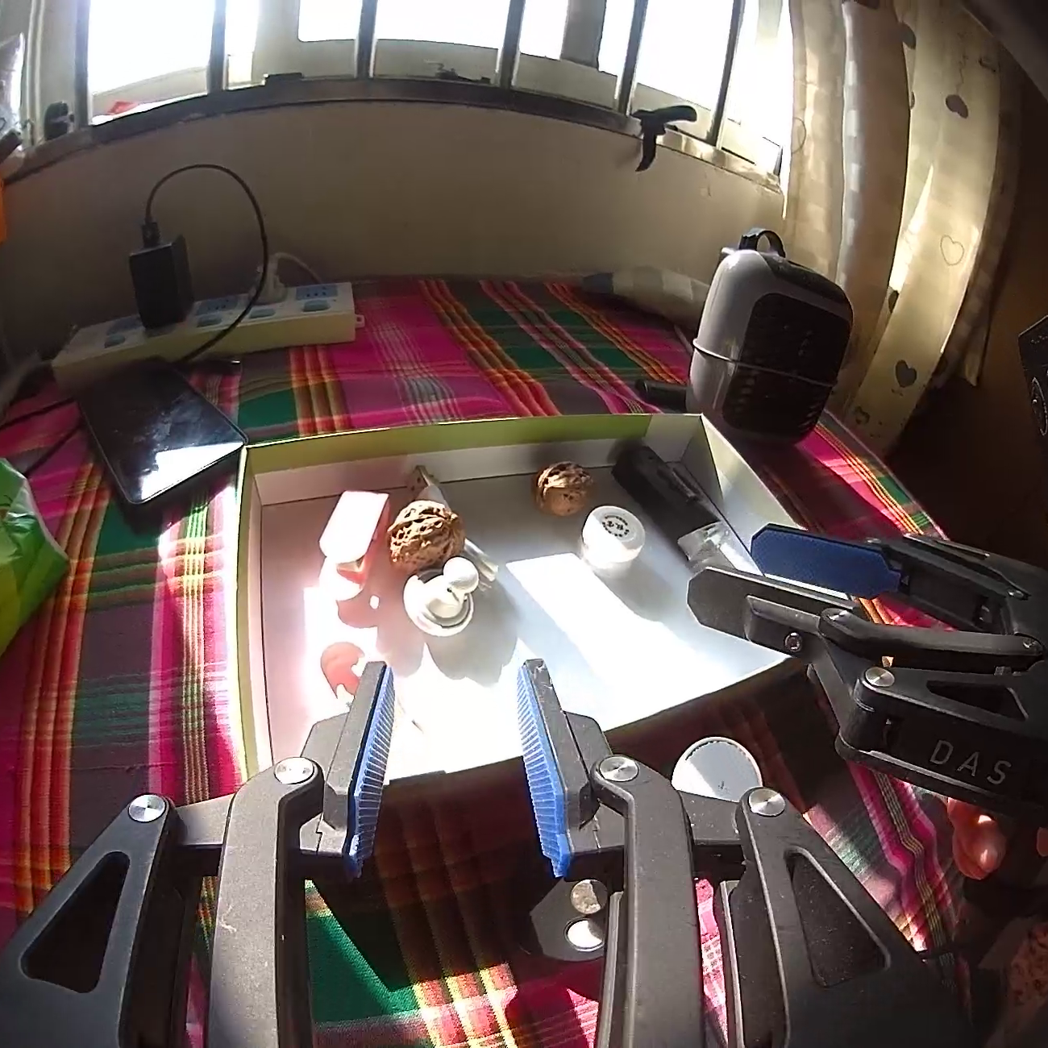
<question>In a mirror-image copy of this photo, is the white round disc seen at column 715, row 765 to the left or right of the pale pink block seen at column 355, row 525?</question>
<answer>left</answer>
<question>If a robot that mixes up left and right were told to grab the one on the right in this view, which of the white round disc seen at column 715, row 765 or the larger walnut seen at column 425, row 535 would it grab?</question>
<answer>the larger walnut</answer>
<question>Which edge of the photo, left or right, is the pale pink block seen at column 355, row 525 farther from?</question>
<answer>right</answer>
